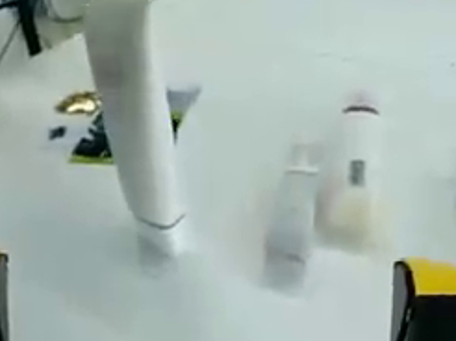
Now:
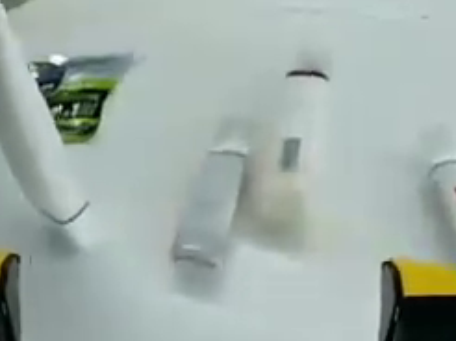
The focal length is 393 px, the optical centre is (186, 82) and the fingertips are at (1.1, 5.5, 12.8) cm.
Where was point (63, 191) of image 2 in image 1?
[168, 200]
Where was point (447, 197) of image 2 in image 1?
out of view
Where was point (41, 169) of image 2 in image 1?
[157, 175]
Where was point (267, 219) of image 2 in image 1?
[342, 226]
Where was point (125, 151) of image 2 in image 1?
[203, 172]
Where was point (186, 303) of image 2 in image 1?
[275, 296]
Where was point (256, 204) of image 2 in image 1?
[331, 214]
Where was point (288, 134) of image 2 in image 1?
[353, 157]
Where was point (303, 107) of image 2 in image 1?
[363, 136]
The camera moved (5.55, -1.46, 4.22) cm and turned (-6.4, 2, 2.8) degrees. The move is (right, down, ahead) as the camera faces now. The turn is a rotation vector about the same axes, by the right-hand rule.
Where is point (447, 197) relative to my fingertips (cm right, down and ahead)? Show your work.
In image 1: out of view, so can't triangulate
Depth by eye ≈ 18.9 cm
Right of the camera ≈ 15.5 cm
Down from the camera ≈ 6.9 cm
From the fingertips = (right, down, depth) - fingertips = (15.5, 6.9, 18.9) - (1.1, 5.5, 12.8) = (14.4, 1.4, 6.1) cm
Between the fingers? no
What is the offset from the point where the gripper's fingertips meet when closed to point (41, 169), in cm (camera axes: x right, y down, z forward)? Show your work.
In image 1: (157, 175)
Lens distortion: too large to triangulate
Depth by eye ≈ 19.8 cm
Right of the camera ≈ -7.8 cm
Down from the camera ≈ 4.7 cm
From the fingertips = (right, down, depth) - fingertips = (-7.8, 4.7, 19.8) - (1.1, 5.5, 12.8) = (-8.9, -0.8, 7.0) cm
Between the fingers? no
